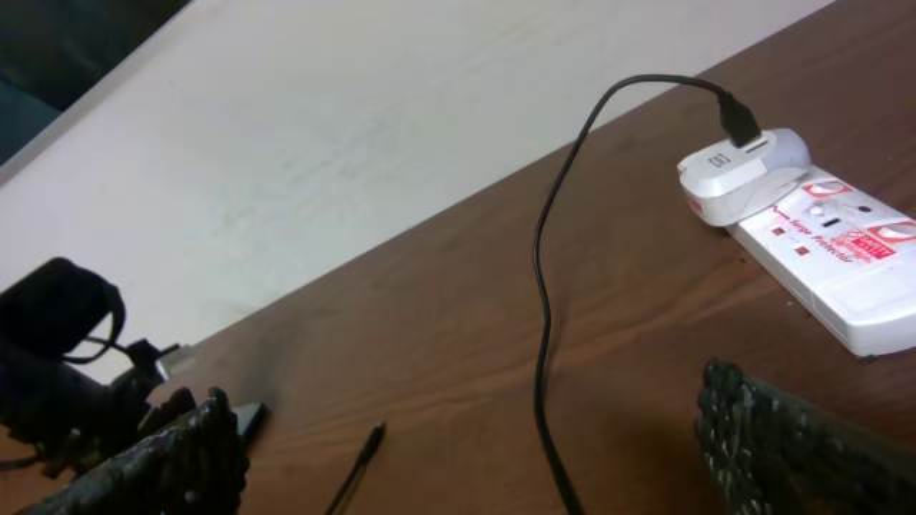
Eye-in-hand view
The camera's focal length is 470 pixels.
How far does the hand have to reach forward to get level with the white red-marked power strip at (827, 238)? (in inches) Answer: 6.2 in.
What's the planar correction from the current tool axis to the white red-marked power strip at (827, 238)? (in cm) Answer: Move the gripper 19.9 cm to the right and 2.2 cm down.
